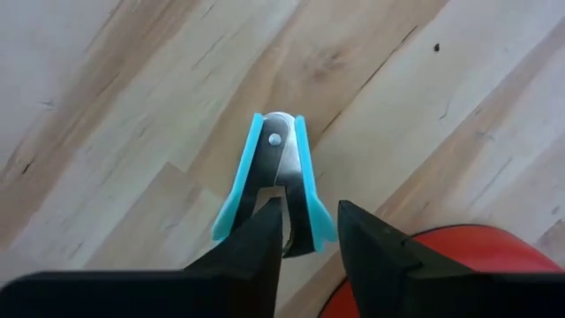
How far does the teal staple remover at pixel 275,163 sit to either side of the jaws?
Left 1.3cm
